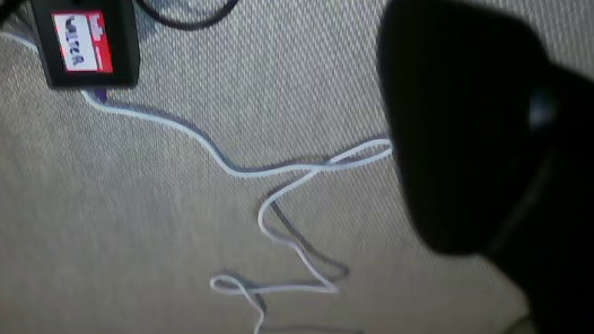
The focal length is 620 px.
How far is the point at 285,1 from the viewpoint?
0.29m

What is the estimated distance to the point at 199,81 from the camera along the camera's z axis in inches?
12.29

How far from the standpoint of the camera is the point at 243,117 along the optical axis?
33.3 cm

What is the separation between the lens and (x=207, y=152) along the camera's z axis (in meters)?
0.34

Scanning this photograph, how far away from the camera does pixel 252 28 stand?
0.29 m
